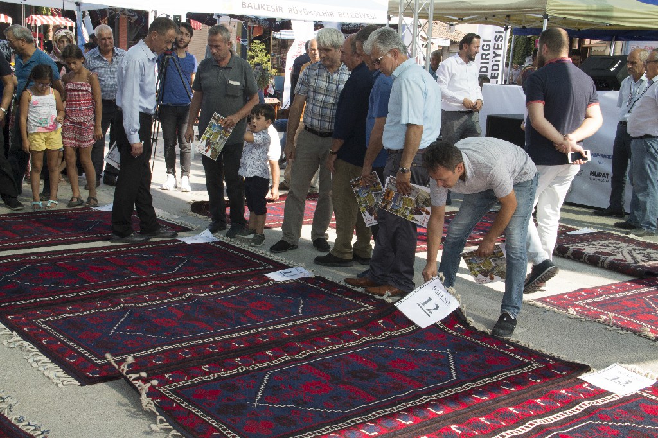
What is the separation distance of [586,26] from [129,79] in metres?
10.6

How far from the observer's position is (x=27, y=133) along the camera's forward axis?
25.0ft

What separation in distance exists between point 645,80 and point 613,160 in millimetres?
1057

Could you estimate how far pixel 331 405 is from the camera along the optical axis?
11.3 feet

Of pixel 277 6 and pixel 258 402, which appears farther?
pixel 277 6

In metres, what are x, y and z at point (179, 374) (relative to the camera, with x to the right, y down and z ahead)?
(-0.76, 0.80, 3.70)

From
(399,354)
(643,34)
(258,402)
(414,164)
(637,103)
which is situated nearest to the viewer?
(258,402)

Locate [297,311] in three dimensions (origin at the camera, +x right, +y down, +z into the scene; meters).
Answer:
(-0.21, 0.61, 4.80)

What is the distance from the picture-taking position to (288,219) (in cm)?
645

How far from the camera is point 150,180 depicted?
6.77 m

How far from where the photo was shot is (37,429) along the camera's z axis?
122 inches

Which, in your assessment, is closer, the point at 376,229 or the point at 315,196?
the point at 376,229

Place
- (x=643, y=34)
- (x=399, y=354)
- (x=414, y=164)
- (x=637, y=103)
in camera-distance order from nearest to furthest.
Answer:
(x=399, y=354) → (x=414, y=164) → (x=637, y=103) → (x=643, y=34)

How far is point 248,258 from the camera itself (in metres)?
6.12

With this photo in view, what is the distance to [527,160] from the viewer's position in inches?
178

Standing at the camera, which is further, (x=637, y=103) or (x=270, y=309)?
(x=637, y=103)

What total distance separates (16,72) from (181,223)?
2577 millimetres

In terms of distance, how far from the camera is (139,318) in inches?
179

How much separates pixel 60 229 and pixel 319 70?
2912 mm

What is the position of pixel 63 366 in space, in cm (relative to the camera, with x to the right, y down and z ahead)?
(-138, 77, 378)

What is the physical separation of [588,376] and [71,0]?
1283cm

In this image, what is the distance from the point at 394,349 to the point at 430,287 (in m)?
0.48

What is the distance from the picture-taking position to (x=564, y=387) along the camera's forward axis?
12.4 ft
